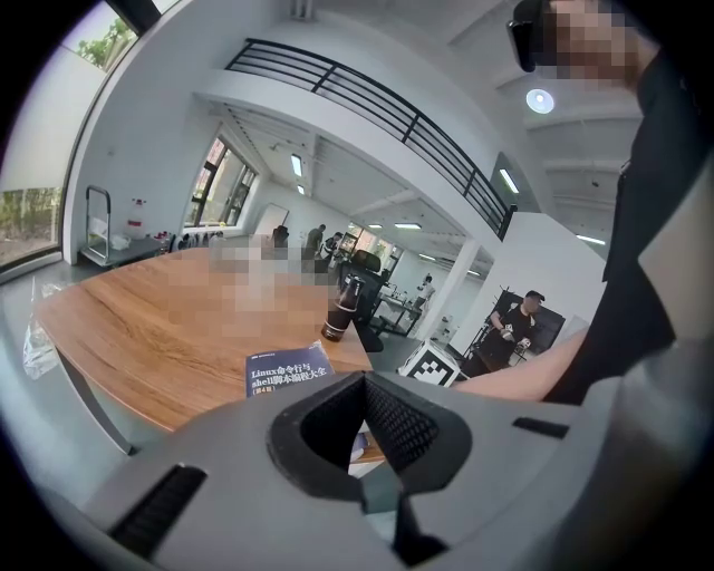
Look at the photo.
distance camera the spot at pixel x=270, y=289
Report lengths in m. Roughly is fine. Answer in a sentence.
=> The spot at pixel x=270, y=289 sits about 0.8 m away.
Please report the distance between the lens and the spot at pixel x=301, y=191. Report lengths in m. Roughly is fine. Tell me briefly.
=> Close to 5.1 m.
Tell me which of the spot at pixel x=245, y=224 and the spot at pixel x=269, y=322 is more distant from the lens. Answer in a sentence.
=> The spot at pixel x=245, y=224 is deeper.
